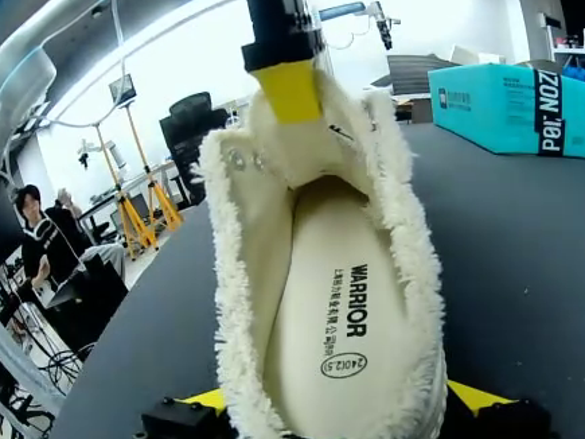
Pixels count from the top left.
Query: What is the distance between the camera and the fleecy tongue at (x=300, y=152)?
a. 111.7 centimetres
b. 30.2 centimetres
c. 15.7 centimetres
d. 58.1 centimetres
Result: c
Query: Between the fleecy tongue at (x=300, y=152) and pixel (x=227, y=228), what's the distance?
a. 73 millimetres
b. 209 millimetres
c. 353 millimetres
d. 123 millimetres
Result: a
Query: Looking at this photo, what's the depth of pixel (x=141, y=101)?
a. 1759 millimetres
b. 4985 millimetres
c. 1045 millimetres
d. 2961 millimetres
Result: d
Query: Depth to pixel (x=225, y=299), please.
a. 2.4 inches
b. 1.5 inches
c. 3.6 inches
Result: c
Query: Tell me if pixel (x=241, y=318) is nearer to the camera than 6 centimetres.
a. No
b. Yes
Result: a
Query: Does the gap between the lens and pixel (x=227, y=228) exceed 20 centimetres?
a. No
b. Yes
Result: a
